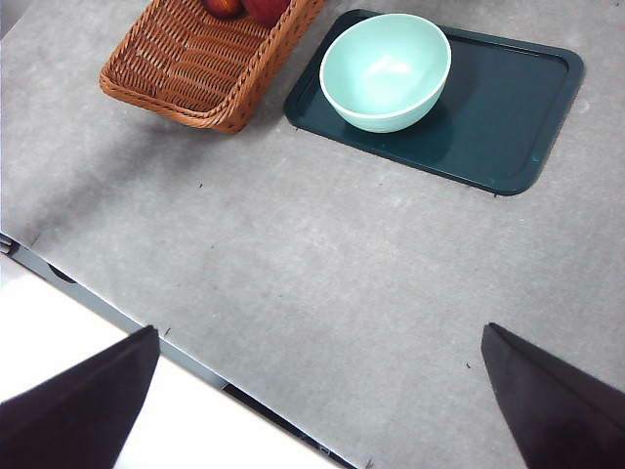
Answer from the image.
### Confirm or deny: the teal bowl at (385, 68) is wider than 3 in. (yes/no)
yes

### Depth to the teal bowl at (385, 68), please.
18.0 in from the camera.

